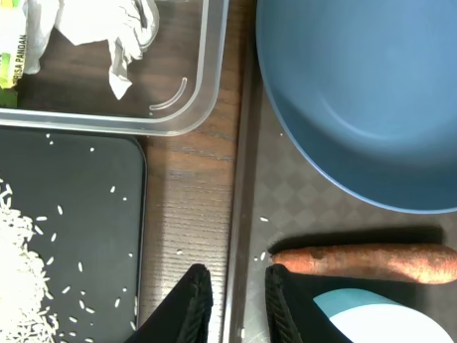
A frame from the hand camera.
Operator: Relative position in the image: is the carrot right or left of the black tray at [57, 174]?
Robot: right
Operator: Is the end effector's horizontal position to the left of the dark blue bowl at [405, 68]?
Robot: yes
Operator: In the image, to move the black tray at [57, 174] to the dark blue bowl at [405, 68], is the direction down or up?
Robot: up
